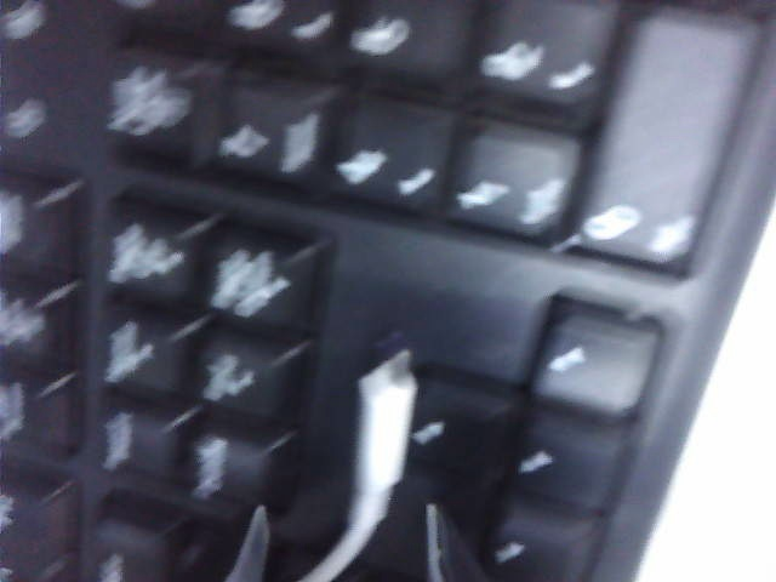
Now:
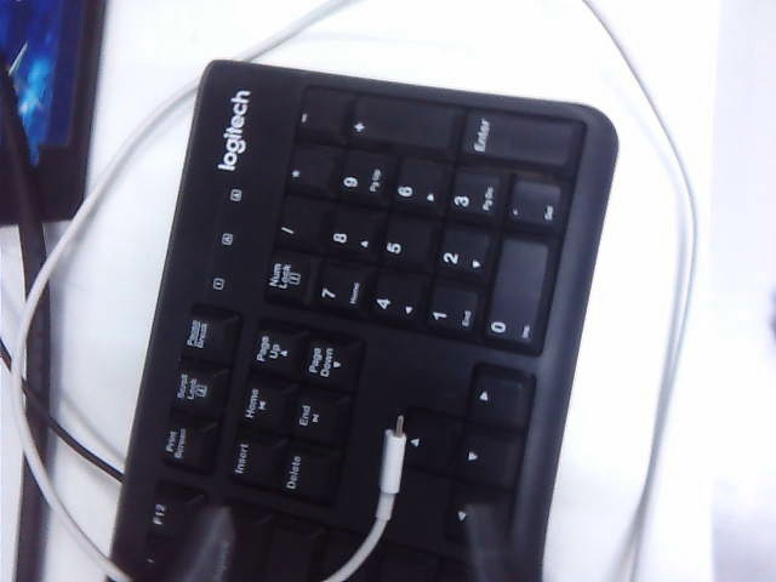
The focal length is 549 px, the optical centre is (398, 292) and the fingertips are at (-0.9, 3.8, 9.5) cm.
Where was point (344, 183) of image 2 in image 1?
out of view
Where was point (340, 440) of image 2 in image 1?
[293, 412]
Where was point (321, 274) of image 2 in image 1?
[226, 104]
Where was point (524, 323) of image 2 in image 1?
[662, 217]
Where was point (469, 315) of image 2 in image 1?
[540, 199]
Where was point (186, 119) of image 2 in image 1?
out of view
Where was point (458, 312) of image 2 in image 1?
[517, 191]
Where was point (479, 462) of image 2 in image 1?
[550, 469]
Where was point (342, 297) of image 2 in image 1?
[273, 155]
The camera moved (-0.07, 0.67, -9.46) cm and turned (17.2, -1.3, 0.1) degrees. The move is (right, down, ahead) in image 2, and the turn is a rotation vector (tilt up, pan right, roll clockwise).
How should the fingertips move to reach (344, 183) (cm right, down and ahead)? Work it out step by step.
Match in image 1: out of view, so can't triangulate
Estimated depth ≈ 18.2 cm
Right of the camera = (x − centre x) × depth / focal length = (344 − 398) × 18.2 / 549 = -1.8 cm
Down from the camera = (y − centre y) × depth / focal length = (183 − 292) × 18.2 / 549 = -3.6 cm
Offset = (right, down, depth) − fingertips = (-1.8, -3.6, 18.2) − (-0.9, 3.8, 9.5) = (-0.9, -7.4, 8.7) cm
Is that point where the fingertips would close? no
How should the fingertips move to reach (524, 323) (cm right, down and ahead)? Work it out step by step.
Match in image 1: (662, 217)
Lens distortion: small
Corrected for the turn = (662, 217) rotated by (-17.2, 1.3, -0.1) degrees = (679, 383)
Shift in x = 679 − 524 = 155 px
Pixels from centre = 679 − 398 = 281 px
Depth = (focal length × move right − pixels from centre × move ahead) / shift = (549 × (-0.07) − 281 × (-9.46)) / 155 = (-38.43 − (-2658.26)) / 155 = 2619.83 / 155 = 16.9 cm
Right of the camera = (x − centre x) × depth / focal length = (524 − 398) × 16.9 / 549 = 3.9 cm
Down from the camera = (y − centre y) × depth / focal length = (323 − 292) × 16.9 / 549 = 1.0 cm
Offset = (right, down, depth) − fingertips = (3.9, 1.0, 16.9) − (-0.9, 3.8, 9.5) = (4.8, -2.8, 7.4) cm
Is that point where the fingertips would close? no
